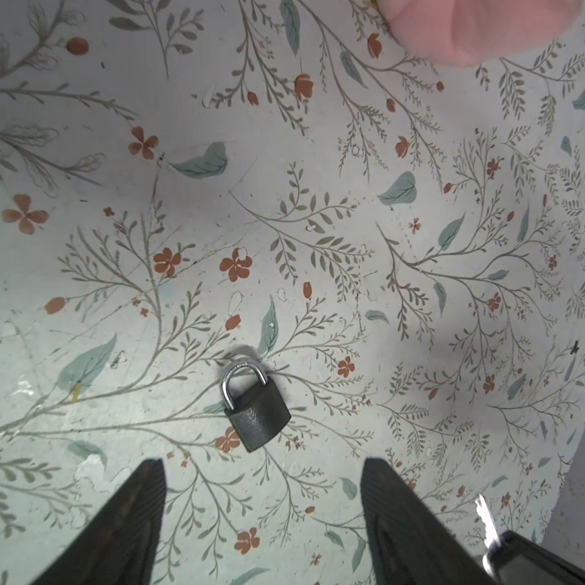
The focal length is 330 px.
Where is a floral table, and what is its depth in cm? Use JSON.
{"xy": [456, 254], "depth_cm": 25.0}
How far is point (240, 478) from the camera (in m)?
0.20
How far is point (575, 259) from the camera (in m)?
0.34
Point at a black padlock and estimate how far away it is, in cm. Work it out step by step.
Location: (256, 410)
Edges: (227, 416), (277, 386)
Apparent span = √((277 - 227)² + (416 - 386)²) = 58 px
Physical span ≈ 3.1 cm
Depth = focal length × physical span / apparent span = 330 × 3.1 / 58 = 17.6 cm
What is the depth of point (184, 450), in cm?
18.1
